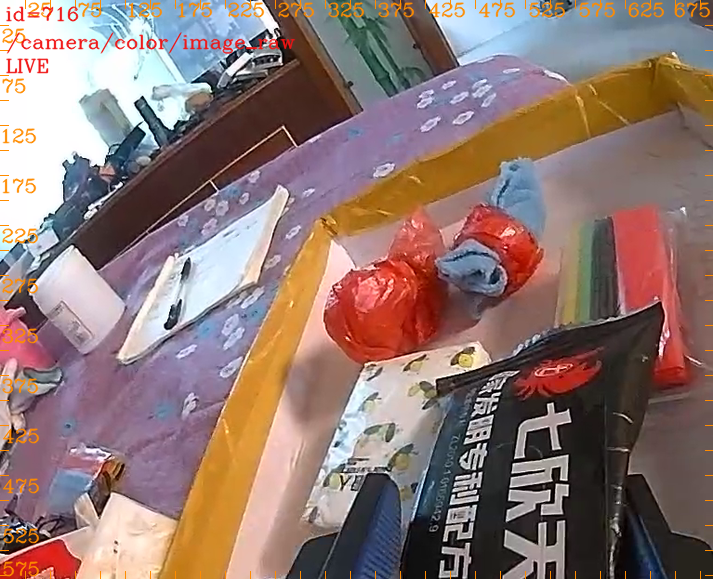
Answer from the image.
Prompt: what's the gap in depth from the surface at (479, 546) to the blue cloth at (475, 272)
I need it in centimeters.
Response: The gap is 11.8 centimeters.

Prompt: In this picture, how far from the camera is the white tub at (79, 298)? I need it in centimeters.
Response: Roughly 62.5 centimeters.

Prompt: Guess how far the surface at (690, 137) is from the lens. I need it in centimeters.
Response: 23.9 centimeters or so.

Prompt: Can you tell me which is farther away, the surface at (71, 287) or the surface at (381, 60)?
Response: The surface at (381, 60).

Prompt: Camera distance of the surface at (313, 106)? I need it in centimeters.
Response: Around 123.5 centimeters.

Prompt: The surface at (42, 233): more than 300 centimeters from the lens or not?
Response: no

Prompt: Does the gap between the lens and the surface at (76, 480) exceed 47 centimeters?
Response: no

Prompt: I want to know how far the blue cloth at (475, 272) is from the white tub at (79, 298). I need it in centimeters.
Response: Around 55.4 centimeters, point to point.

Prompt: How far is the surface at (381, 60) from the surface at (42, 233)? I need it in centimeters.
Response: Around 97.3 centimeters, point to point.

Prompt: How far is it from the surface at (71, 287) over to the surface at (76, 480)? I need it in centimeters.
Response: I'd say 33.2 centimeters.

